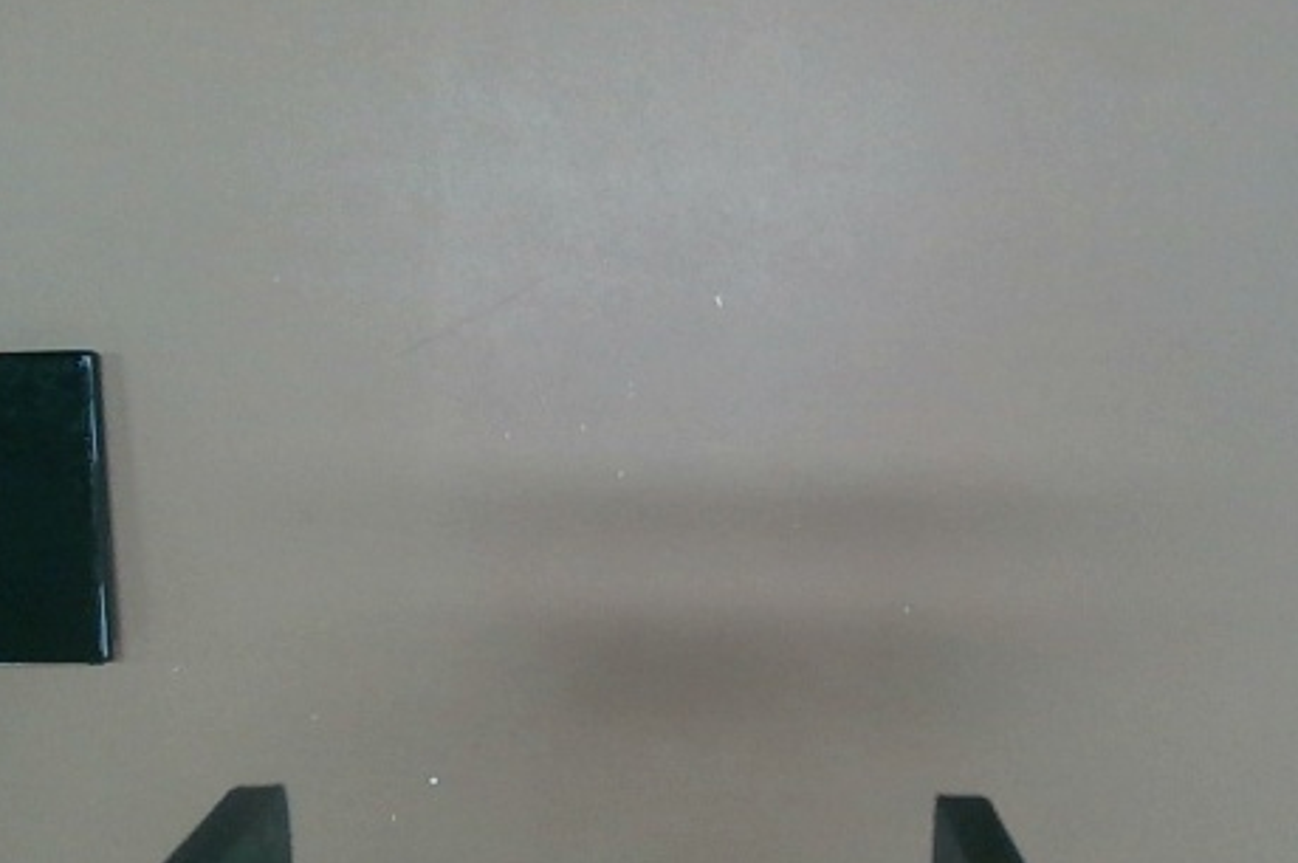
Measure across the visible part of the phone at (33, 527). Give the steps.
Real size ≈ 15.5 cm
Edges: (22, 352), (42, 662)
Size in pixels = √((42 - 22)² + (662 - 352)²) = 311 px
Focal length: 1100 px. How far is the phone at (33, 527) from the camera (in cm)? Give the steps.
Depth = focal length × real size / size in pixels = 1100 × 15.5 / 311 = 54.8 cm
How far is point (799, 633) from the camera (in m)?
0.548
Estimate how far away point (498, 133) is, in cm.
52.4
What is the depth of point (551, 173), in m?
0.526
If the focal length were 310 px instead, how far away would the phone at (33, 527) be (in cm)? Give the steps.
Depth = focal length × real size / size in pixels = 310 × 15.5 / 311 = 15.5 cm
